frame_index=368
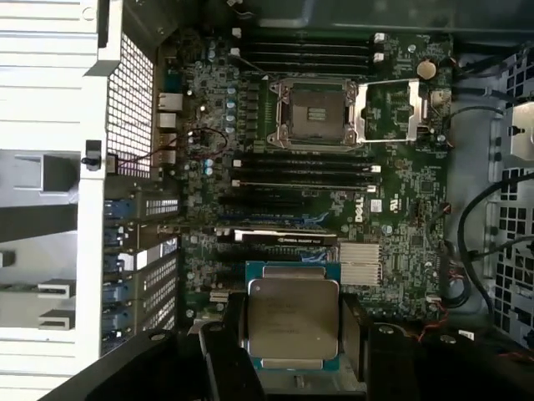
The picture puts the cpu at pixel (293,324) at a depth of 15.6 cm.
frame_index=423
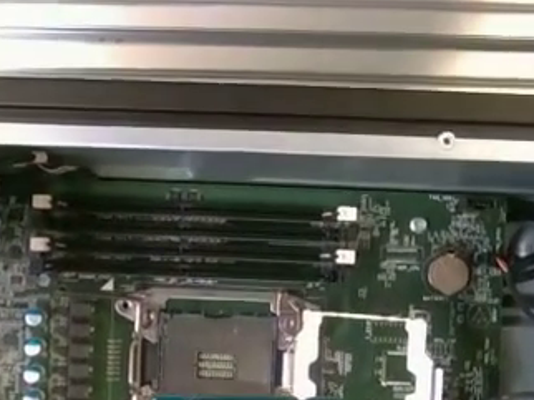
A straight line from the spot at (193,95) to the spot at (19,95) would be 4.8 cm long.
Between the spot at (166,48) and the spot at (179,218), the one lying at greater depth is the spot at (179,218).
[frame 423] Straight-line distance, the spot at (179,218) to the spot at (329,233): 7.5 cm.
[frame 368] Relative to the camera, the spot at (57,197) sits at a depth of 37.8 cm.
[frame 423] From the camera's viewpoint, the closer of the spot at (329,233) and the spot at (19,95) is the spot at (19,95).
